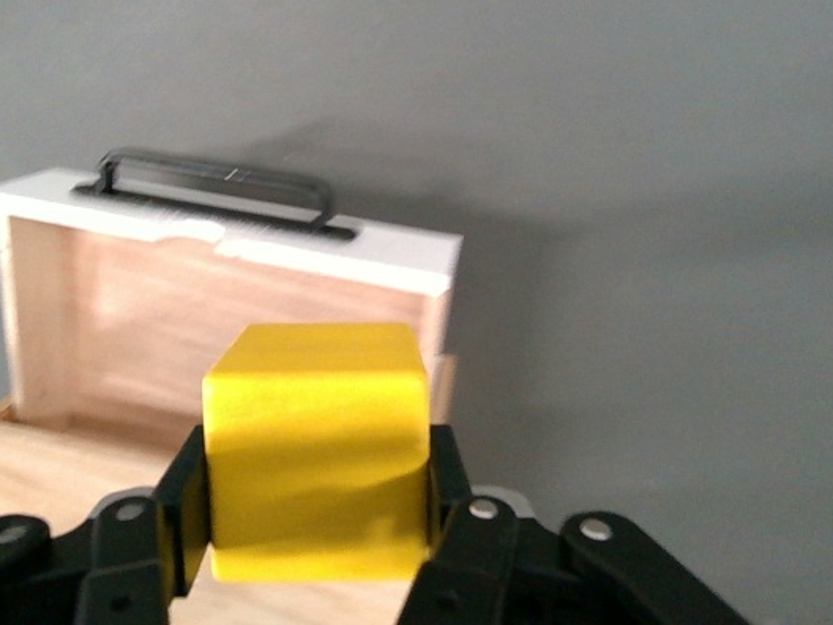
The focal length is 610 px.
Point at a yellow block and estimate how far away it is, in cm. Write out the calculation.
Position in the image: (316, 407)
Opposite edges: (207, 452), (428, 452)
Size in the image = 428 - 207 = 221 px
True size: about 5.0 cm
Distance = focal length * true size / size in the image = 610 * 5.0 / 221 = 13.8 cm
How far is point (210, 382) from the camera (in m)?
0.136
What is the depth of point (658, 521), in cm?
58.3
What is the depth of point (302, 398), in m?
0.136
